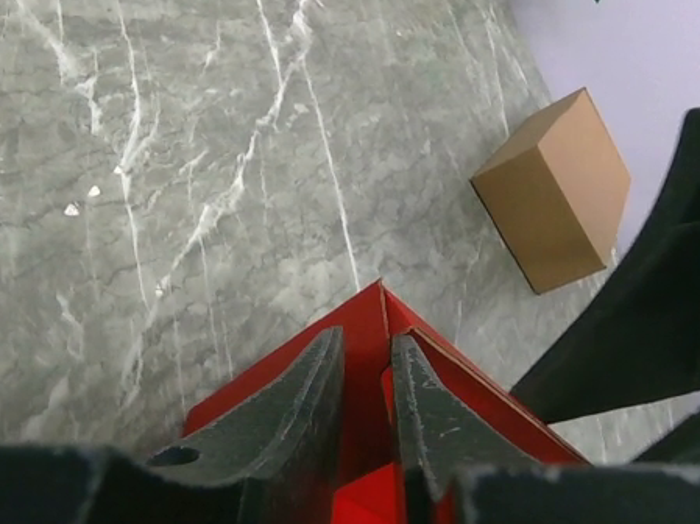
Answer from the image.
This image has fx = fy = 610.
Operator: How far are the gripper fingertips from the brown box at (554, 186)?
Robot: 26 centimetres
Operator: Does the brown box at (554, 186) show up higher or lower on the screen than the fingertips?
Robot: higher
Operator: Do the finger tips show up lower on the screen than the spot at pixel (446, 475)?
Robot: no
